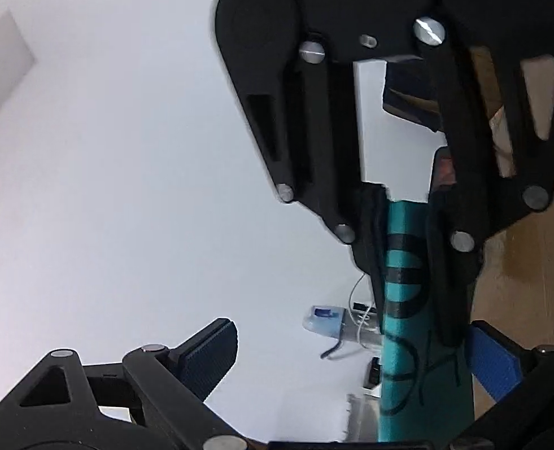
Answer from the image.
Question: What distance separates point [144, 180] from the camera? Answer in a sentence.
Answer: Point [144, 180] is at a depth of 113.7 cm.

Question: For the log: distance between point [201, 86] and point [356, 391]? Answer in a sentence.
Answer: As the crow flies, point [201, 86] to point [356, 391] is 99.0 cm.

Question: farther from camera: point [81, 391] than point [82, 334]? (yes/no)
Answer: No

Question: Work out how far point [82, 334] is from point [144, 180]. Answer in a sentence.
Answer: The segment joining point [82, 334] and point [144, 180] has a length of 44.5 cm.

